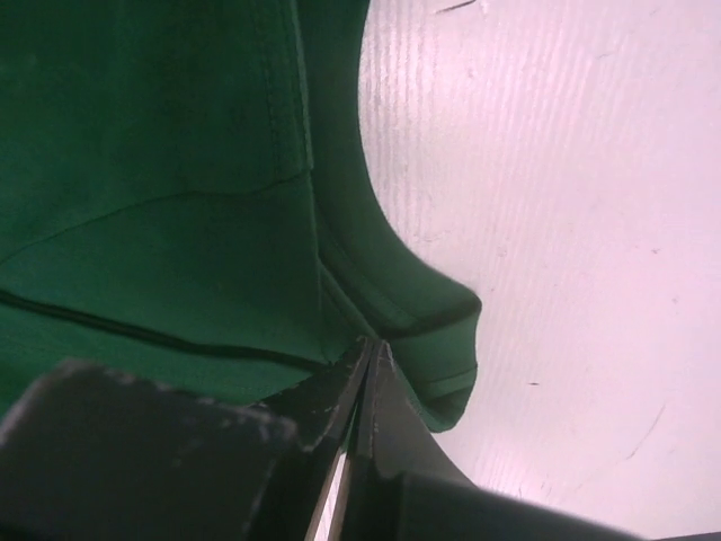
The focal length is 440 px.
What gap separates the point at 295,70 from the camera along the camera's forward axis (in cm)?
13.7

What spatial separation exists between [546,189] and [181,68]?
0.476 feet

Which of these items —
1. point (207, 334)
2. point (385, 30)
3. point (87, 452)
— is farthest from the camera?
point (207, 334)

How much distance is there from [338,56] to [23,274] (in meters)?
0.14

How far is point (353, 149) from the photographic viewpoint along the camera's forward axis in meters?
0.16

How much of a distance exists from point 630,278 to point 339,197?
6.41 inches

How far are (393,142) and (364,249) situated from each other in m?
0.04

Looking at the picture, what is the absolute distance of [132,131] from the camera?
14.3 centimetres

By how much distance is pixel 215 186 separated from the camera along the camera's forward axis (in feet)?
0.51

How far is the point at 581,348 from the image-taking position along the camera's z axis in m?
0.25

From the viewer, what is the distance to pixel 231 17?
12.7cm

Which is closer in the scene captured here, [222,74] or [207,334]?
[222,74]

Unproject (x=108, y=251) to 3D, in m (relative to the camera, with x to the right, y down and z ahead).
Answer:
(-0.094, -0.009, 0.162)

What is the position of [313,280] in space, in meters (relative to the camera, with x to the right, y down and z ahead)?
(-0.019, 0.001, 0.176)

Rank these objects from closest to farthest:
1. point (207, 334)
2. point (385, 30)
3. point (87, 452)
point (87, 452), point (385, 30), point (207, 334)

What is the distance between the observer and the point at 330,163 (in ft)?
0.52

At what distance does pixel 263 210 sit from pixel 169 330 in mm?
66

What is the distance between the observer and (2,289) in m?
0.16

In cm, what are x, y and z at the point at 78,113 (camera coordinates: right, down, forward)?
(-9.0, -5.2, 13.8)

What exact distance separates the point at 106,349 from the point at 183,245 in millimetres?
59

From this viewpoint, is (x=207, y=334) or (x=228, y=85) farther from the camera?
(x=207, y=334)

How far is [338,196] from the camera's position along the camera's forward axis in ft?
0.54

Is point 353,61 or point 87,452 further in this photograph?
point 353,61
